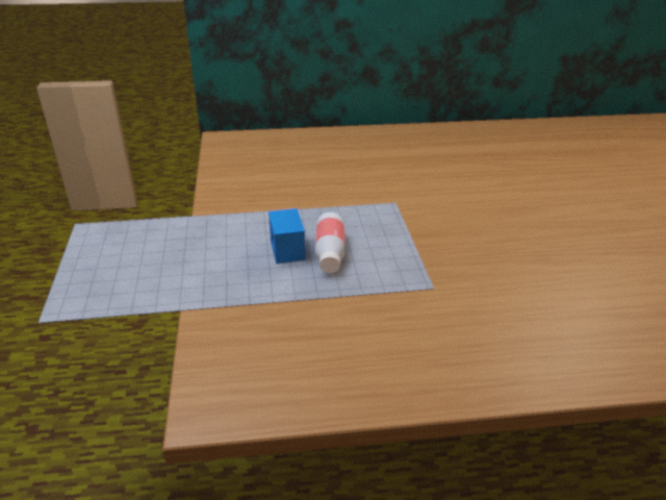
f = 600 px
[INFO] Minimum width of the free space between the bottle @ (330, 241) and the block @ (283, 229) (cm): 1.5 centimeters
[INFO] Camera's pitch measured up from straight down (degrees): 55 deg
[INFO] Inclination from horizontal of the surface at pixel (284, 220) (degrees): 0 deg
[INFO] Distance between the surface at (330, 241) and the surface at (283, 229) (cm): 7.2 centimeters
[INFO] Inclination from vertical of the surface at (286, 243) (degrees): 0 deg
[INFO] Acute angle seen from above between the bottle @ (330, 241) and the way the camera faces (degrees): 0 deg
